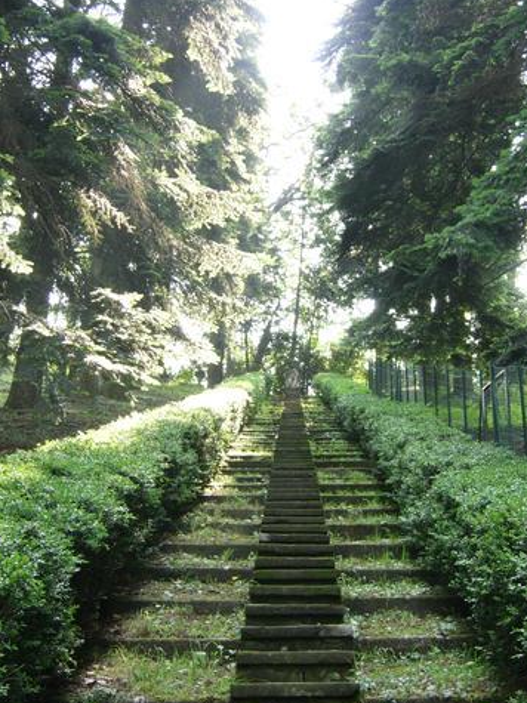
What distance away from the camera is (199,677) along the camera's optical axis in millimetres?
5205

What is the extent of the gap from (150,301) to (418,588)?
374 inches

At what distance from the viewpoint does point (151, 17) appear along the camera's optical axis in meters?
15.2

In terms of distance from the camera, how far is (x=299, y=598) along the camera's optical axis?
6460 mm

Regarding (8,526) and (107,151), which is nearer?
(8,526)

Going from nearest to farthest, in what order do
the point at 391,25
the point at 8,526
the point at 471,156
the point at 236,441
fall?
the point at 8,526 → the point at 391,25 → the point at 471,156 → the point at 236,441

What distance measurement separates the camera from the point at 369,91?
534 inches

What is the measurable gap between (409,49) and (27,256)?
24.7 feet

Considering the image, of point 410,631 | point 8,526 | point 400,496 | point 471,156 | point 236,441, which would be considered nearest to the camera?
point 8,526

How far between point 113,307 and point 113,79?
10.7 feet

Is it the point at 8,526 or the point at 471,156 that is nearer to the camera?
the point at 8,526

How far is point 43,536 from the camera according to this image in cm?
451

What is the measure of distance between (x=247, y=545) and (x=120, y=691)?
125 inches

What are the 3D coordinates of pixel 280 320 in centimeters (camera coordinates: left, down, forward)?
(-125, -225, 5047)

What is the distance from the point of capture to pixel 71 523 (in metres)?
5.03

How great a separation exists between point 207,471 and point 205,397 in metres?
4.37

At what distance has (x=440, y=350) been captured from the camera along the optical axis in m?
14.9

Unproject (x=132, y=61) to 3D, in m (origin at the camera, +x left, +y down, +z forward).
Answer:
(1.76, -3.91, 9.45)

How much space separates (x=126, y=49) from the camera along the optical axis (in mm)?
9470

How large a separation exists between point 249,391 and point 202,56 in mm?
11073

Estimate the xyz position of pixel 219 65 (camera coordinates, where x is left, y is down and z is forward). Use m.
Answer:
(0.89, -5.87, 14.37)

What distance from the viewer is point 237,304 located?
17.4 meters
